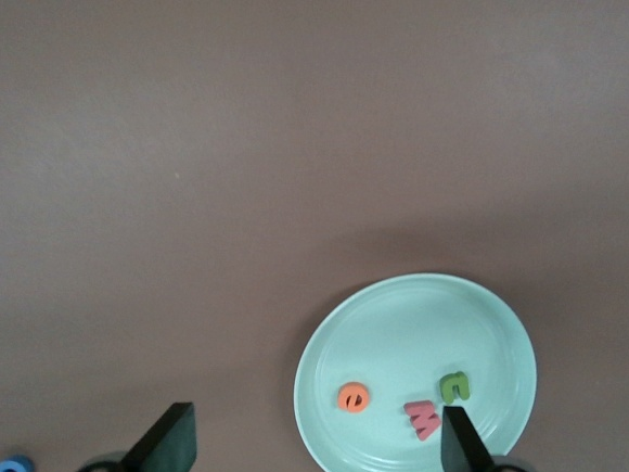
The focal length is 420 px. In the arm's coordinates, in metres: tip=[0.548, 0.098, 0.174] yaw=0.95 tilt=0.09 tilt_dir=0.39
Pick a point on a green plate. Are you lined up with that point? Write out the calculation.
Green plate: at (401, 321)
Spot straight below the gripper: (317, 300)
Offset right in the picture ≈ 0.068 m
Offset up in the picture ≈ -0.019 m
Picture right, in the arm's axes = (cos(yaw), sin(yaw)) = (cos(0.95), sin(0.95)) = (0.582, 0.813)
Picture up, in the arm's axes = (-sin(yaw), cos(yaw)) = (-0.813, 0.582)
Move = offset right × picture right + offset up × picture up = 0.068 × (0.582, 0.813) + (-0.019) × (-0.813, 0.582) = (0.055, 0.044) m
Goal = tip + move = (0.548, 0.098) + (0.055, 0.044) = (0.603, 0.142) m
Distance to move = √(0.055² + 0.044²) = 0.070 m
Lined up (within 0.02 m)? 0.070 ≥ 0.02, so no
